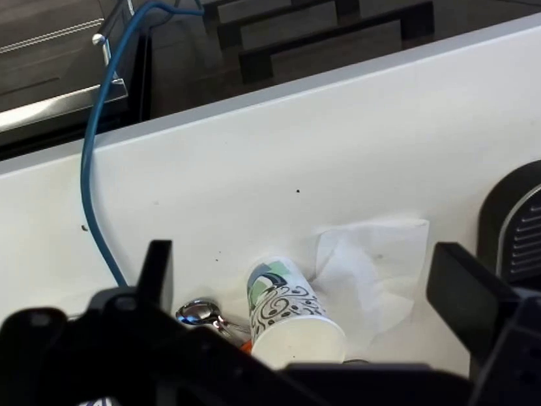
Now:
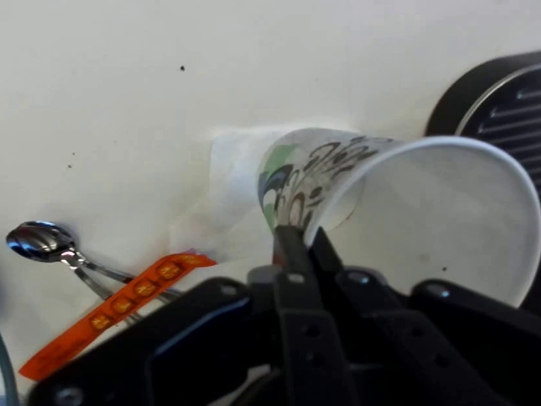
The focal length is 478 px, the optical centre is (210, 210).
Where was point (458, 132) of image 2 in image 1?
[505, 223]
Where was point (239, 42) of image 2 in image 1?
[338, 171]
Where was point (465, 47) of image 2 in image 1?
[508, 156]
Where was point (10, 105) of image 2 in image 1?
[179, 226]
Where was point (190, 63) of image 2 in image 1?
[302, 187]
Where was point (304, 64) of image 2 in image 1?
[385, 180]
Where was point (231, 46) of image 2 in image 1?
[333, 174]
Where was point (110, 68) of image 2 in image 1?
[248, 197]
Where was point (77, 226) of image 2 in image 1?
[221, 299]
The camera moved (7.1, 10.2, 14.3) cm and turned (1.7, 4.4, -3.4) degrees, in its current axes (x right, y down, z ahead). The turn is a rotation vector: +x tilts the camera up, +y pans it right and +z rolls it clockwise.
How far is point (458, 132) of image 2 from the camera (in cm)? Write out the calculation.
In image 1: (505, 223)
Lens distortion: small
With the camera's turn undone = (505, 223) rotated by (-1.7, -4.4, 3.4) degrees = (455, 252)
Shift in y = 252 - 132 = 120 px
Pixels from centre = 252 - 210 = 42 px
Depth = (focal length * move down - pixels from centre * move ahead) / shift = (478 * 10.2 - 42 * 14.3) / 120 = (4875.6 - 600.6) / 120 = 4275 / 120 = 35.6 cm
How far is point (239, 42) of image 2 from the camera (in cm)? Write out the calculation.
In image 1: (338, 171)
Lens distortion: small
With the camera's turn undone = (338, 171) rotated by (-1.7, -4.4, 3.4) degrees = (301, 192)
Shift in y = 192 - 42 = 150 px
Pixels from centre = 192 - 210 = -18 px
Depth = (focal length * move down - pixels from centre * move ahead) / shift = (478 * 10.2 - (-18) * 14.3) / 150 = (4875.6 - (-257.4)) / 150 = 5133 / 150 = 34.2 cm
